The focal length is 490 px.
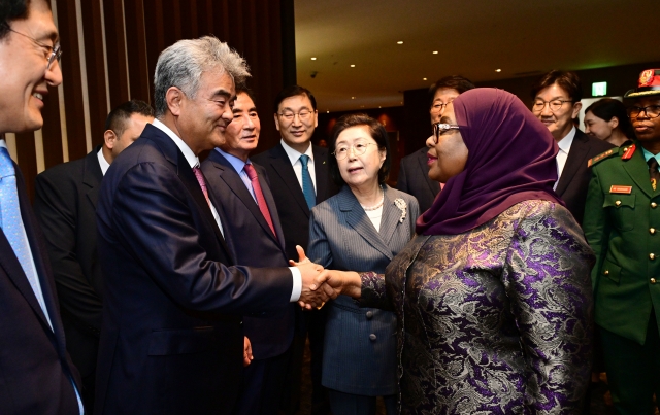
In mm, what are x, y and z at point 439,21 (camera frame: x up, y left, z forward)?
(2825, -1662, 7449)

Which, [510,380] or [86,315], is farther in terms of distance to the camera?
[86,315]

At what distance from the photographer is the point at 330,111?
22141 mm

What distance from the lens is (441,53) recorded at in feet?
32.3

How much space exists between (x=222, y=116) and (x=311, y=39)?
706 cm

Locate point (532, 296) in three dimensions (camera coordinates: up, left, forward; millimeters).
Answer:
(-218, -499, 1212)

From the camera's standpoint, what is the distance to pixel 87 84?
11.1ft

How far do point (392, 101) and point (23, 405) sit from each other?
18824 millimetres

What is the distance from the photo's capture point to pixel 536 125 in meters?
1.40

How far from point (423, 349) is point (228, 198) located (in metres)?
1.16

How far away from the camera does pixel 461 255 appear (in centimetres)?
137

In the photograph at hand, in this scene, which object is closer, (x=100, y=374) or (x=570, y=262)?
(x=570, y=262)

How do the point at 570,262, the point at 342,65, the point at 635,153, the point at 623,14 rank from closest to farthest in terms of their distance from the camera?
the point at 570,262
the point at 635,153
the point at 623,14
the point at 342,65

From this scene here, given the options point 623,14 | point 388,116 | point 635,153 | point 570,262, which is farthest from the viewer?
point 388,116

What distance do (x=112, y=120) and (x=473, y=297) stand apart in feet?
7.32

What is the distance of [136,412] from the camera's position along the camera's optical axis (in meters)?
1.46

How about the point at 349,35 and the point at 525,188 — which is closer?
the point at 525,188

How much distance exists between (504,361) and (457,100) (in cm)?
77

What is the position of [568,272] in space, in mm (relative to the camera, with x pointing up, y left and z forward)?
(-160, -587, 1211)

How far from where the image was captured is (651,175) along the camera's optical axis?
2.53 meters

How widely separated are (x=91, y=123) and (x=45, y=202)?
4.16ft

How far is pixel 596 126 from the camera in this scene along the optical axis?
15.0ft

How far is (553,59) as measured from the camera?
10664 mm
